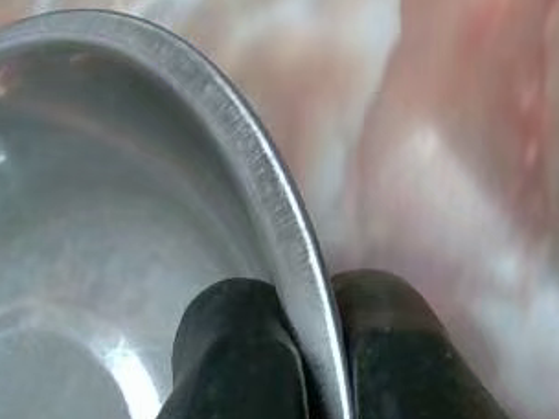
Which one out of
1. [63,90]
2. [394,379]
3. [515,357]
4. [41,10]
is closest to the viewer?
[394,379]

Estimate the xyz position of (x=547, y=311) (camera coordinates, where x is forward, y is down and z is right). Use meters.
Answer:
(0.117, 0.016, 0.042)

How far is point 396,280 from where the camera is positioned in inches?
3.35

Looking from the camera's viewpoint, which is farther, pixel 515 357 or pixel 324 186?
pixel 324 186

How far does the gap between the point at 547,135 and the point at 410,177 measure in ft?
0.084

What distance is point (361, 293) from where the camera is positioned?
0.081 metres

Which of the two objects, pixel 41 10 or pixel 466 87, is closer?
pixel 466 87

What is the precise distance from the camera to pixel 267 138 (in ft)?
0.299

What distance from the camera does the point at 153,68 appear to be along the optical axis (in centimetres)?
11.4

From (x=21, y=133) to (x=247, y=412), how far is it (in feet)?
0.384

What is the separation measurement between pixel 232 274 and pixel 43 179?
6.4cm

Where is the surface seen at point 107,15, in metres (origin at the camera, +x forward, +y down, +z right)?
(0.126, -0.032, -0.029)

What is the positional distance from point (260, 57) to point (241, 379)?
142 millimetres

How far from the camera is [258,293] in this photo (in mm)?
81

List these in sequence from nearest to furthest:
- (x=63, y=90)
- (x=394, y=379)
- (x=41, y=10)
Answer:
(x=394, y=379), (x=63, y=90), (x=41, y=10)

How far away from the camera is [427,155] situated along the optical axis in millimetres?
149

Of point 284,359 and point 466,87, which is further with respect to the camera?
point 466,87

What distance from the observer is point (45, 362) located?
5.92 inches

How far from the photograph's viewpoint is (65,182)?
0.158m

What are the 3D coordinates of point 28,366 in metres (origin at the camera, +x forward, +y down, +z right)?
(0.153, 0.033, -0.054)

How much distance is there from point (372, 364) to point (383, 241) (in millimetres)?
74

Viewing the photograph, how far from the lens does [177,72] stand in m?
0.107
